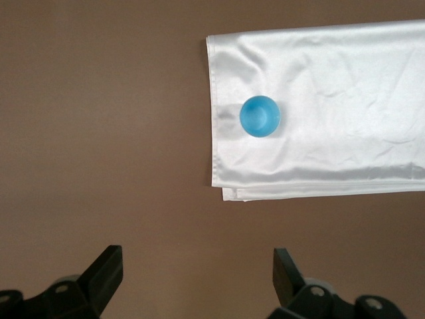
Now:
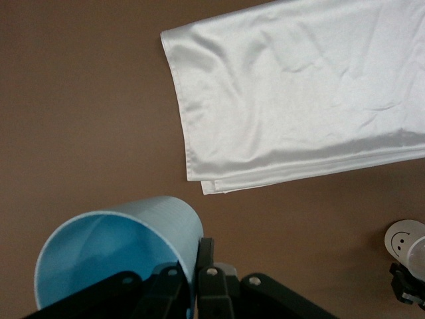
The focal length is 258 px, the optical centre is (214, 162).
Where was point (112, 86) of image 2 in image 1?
[146, 80]
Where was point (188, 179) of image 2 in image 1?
[213, 185]
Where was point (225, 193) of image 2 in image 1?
[245, 201]
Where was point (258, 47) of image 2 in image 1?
[298, 67]
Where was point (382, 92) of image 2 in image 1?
[400, 127]
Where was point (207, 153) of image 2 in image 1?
[233, 162]
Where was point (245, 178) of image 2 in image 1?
[266, 189]
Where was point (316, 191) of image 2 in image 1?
[329, 209]
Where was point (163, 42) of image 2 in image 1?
[208, 47]
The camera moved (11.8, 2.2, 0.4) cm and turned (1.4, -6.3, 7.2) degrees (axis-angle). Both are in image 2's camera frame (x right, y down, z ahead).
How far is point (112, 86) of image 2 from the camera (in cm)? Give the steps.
In image 1: (146, 80)
Lens distortion: small
With the camera's turn undone = (146, 80) rotated by (-1.4, 6.3, -7.2) degrees = (167, 96)
Parallax in x = 167 - 112 = 55 px
Pixels from centre = 167 - 214 = -47 px
Depth = (focal length * move right - pixels from centre * move ahead) / parallax = (258 * 11.8 - (-47) * 0.4) / 55 = (3044.4 - (-18.8)) / 55 = 3063.2 / 55 = 55.7 cm
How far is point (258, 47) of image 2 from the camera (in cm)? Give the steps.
In image 1: (298, 67)
Lens distortion: small
With the camera's turn undone = (298, 67) rotated by (-1.4, 6.3, -7.2) degrees = (317, 59)
Parallax in x = 317 - 258 = 59 px
Pixels from centre = 317 - 214 = 103 px
Depth = (focal length * move right - pixels from centre * move ahead) / parallax = (258 * 11.8 - 103 * 0.4) / 59 = (3044.4 - 41.2) / 59 = 3003.2 / 59 = 50.9 cm
